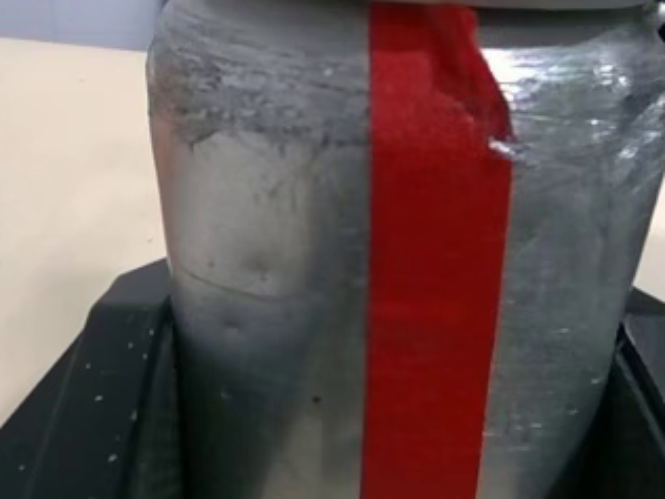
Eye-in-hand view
Operator: Tell me how far into the scene the spot at [350, 333] sits, measured from the camera.
Robot: Depth: 6.3 centimeters.
Operator: Estimate how far from the lens the spot at [461, 316] is.
Robot: The camera is 6.2 centimeters from the spot at [461, 316].
Operator: The spot at [234, 274] from the spot at [323, 13], distance?
Robot: Best guess: 2.1 centimeters.
Operator: Q: distance between the spot at [461, 316] and the spot at [350, 333]?
Robot: Around 0.8 centimeters, point to point.
Operator: What is the depth value of the spot at [184, 346]?
Robot: Close to 7.5 centimeters.
Operator: what depth is the spot at [323, 13] at
Robot: About 6.0 centimeters.
Operator: Find the distance between the spot at [234, 274] and the camera.
Robot: Maybe 6.6 centimeters.
Operator: From this vantage point, how far off is the spot at [367, 152]?
Robot: That's 5.9 centimeters.
